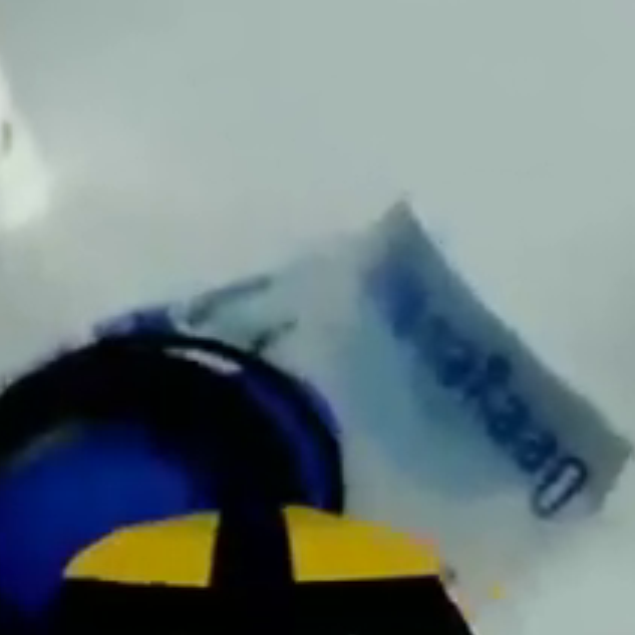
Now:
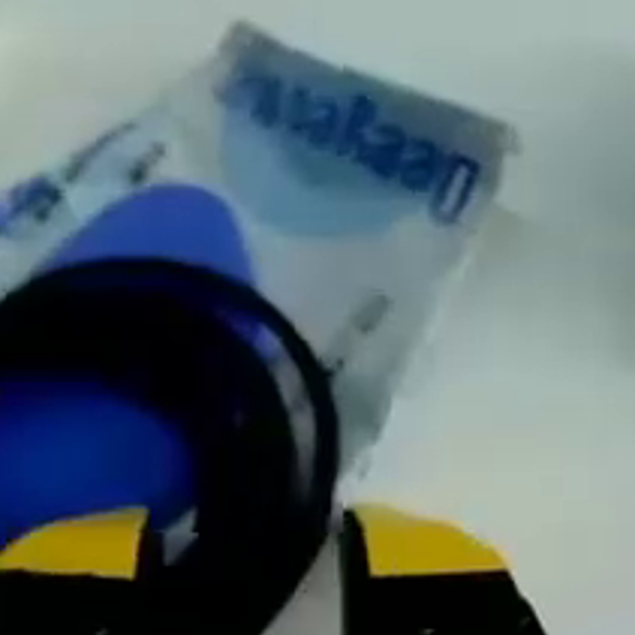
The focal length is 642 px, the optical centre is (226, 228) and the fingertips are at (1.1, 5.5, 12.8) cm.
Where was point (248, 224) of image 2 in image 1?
[353, 434]
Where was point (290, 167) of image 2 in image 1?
[411, 387]
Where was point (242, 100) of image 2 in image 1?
[382, 303]
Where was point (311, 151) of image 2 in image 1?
[436, 386]
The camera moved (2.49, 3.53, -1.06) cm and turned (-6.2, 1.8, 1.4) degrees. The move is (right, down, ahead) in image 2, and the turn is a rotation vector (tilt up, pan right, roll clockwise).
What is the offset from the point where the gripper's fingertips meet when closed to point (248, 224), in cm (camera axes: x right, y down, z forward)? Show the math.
Match in image 1: (353, 434)
Lens distortion: too large to triangulate
Depth by eye: about 15.7 cm
Right of the camera = (x - centre x) * depth / focal length = (248 - 226) * 15.7 / 642 = 0.5 cm
Down from the camera = (y - centre y) * depth / focal length = (224 - 228) * 15.7 / 642 = -0.1 cm
Offset = (right, down, depth) - fingertips = (0.5, -0.1, 15.7) - (1.1, 5.5, 12.8) = (-0.6, -5.6, 2.9) cm
Is that point where the fingertips would close? no
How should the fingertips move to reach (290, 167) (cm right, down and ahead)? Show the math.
Match in image 1: (411, 387)
Lens distortion: small
Without the rotation = (411, 387) rotated by (6.2, -1.8, -1.4) degrees = (389, 310)
Parallax in y = 310 - 167 = 143 px
Pixels from centre = 310 - 228 = 82 px
Depth = (focal length * move down - pixels from centre * move ahead) / parallax = (642 * 3.53 - 82 * (-1.06)) / 143 = (2266.26 - (-86.92)) / 143 = 2353.18 / 143 = 16.5 cm
Right of the camera = (x - centre x) * depth / focal length = (290 - 226) * 16.5 / 642 = 1.6 cm
Down from the camera = (y - centre y) * depth / focal length = (167 - 228) * 16.5 / 642 = -1.6 cm
Offset = (right, down, depth) - fingertips = (1.6, -1.6, 16.5) - (1.1, 5.5, 12.8) = (0.5, -7.1, 3.7) cm
Is that point where the fingertips would close? no
